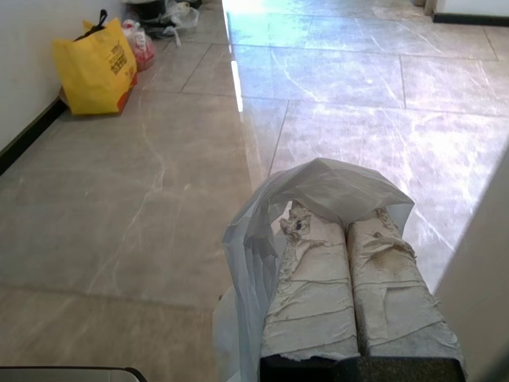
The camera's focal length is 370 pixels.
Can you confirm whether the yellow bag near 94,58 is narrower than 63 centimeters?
Yes

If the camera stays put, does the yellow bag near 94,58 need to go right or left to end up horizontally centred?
Right

